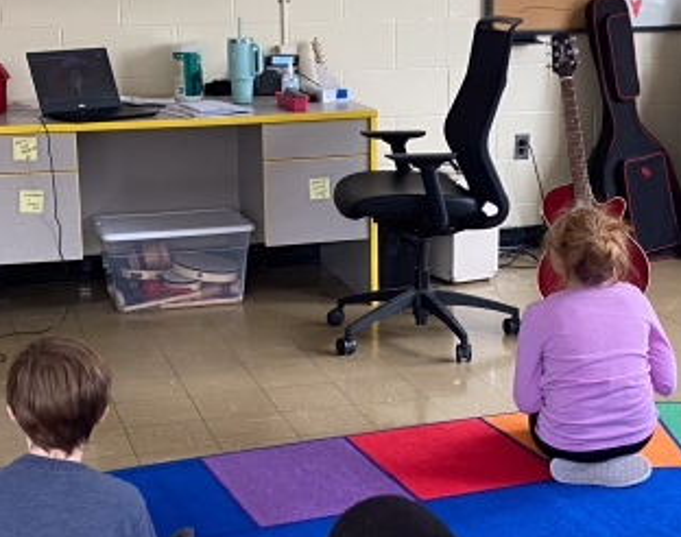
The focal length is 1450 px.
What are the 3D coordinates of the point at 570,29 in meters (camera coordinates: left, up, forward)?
(-1.00, 1.03, 6.38)

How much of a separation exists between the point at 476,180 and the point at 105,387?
2.66m

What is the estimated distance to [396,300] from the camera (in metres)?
5.10

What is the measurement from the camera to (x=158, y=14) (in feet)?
19.2

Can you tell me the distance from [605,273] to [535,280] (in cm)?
242

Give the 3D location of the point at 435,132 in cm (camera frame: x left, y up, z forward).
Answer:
(-41, 59, 633)

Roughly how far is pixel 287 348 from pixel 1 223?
3.61 feet

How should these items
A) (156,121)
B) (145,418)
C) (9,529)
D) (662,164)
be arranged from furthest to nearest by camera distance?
(662,164)
(156,121)
(145,418)
(9,529)

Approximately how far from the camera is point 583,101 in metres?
6.48

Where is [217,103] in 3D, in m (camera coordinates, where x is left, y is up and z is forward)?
(0.47, 0.63, 5.62)

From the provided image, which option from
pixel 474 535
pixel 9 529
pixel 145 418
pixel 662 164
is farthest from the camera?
pixel 662 164

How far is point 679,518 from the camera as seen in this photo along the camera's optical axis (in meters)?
3.43

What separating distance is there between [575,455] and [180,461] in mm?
1067

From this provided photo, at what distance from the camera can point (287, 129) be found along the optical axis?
5.42 m

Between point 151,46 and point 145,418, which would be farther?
point 151,46

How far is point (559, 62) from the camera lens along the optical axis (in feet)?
17.2

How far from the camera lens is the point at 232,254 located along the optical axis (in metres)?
5.67

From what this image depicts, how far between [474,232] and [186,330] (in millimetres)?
1224

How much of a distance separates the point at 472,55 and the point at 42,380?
2918 mm

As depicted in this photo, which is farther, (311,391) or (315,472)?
(311,391)

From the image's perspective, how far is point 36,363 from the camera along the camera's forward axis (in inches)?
101

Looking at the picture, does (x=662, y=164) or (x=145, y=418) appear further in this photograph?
(x=662, y=164)

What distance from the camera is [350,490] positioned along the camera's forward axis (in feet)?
12.1
